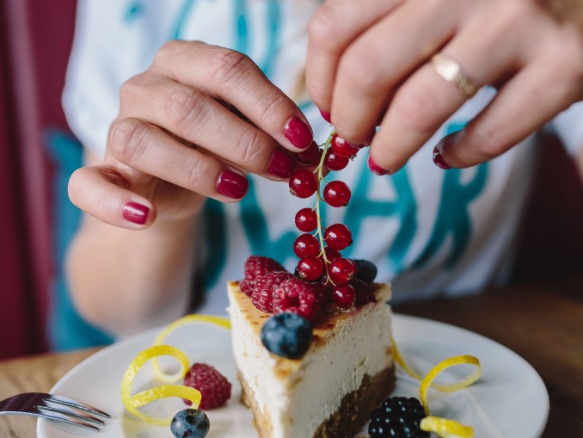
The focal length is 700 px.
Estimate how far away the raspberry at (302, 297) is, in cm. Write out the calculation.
Opposite edges: (273, 293), (323, 304)
Actual span ≈ 1.9 cm
Span in the image = √((323 − 273)² + (304 − 293)²) = 51 px
Depth = focal length × actual span ÷ span in the image = 700 × 1.9 ÷ 51 = 26.1 cm
